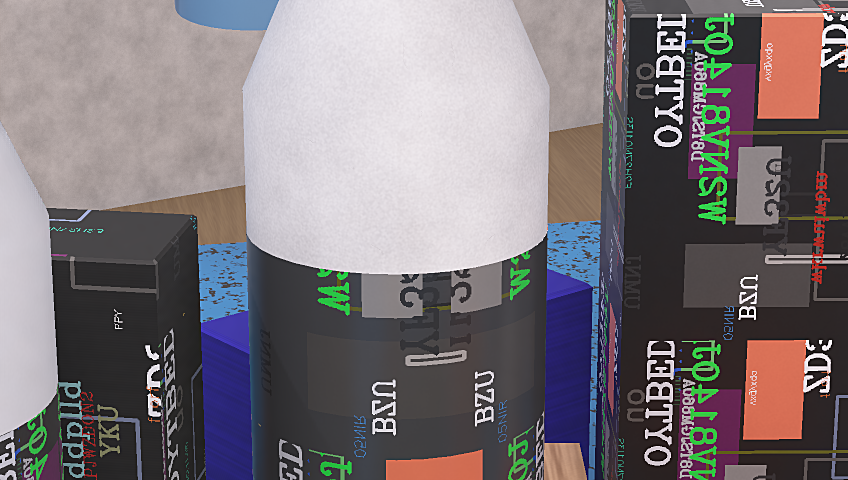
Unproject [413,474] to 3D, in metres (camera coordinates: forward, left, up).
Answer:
(0.547, 0.003, -0.057)

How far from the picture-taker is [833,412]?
63.8cm

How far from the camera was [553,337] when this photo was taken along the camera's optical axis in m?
0.747

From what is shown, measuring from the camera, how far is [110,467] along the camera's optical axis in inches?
21.16

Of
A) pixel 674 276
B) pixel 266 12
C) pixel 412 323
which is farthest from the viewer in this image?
pixel 266 12

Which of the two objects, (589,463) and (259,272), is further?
(589,463)

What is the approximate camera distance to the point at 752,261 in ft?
2.048

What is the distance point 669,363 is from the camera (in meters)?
0.633

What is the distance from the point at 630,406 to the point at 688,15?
4.46 inches

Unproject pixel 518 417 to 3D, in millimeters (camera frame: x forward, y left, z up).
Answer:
(559, -23, -44)

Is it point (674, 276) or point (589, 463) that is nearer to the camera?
point (674, 276)

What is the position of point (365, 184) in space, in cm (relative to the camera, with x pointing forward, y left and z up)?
(52.5, 1.4, 1.3)

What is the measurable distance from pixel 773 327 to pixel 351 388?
0.146 metres

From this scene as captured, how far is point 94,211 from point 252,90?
5.2cm

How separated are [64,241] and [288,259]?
0.053 metres

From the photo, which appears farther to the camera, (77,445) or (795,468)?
(795,468)

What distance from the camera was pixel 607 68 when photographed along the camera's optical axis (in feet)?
2.190

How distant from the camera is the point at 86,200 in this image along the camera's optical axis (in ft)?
12.809

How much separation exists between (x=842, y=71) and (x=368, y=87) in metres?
0.153

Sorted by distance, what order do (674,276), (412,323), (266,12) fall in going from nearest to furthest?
(412,323)
(674,276)
(266,12)

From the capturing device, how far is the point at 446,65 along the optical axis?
524mm

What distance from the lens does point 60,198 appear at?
3.876 meters

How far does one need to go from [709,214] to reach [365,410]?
13.0 centimetres
